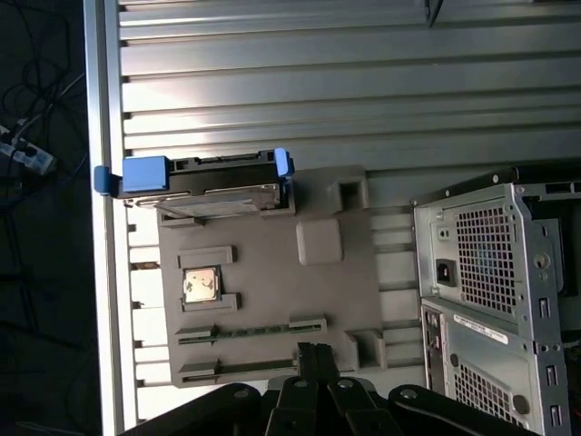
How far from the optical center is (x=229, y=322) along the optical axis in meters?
0.360

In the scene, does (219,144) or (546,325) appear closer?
(546,325)

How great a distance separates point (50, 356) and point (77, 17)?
1111mm

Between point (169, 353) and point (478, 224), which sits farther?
point (169, 353)

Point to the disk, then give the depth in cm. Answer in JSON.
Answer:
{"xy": [213, 186], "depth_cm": 22.0}

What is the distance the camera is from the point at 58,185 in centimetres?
115.1

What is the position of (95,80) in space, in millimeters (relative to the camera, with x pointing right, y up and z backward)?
(-205, 150, -375)

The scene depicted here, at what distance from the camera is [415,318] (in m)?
0.371

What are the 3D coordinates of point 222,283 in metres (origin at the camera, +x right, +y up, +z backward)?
(-0.068, -0.061, -0.362)

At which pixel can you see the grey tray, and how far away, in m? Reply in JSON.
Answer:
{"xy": [273, 273], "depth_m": 0.364}

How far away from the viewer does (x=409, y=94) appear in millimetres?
383

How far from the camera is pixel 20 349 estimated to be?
112.2 cm

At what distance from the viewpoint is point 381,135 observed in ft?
1.247

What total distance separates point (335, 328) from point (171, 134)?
0.262 m

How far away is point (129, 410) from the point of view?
36.1cm

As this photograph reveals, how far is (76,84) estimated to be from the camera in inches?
46.23

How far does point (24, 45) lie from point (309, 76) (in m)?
1.269

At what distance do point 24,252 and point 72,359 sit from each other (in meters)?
0.374

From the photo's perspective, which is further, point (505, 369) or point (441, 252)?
point (441, 252)
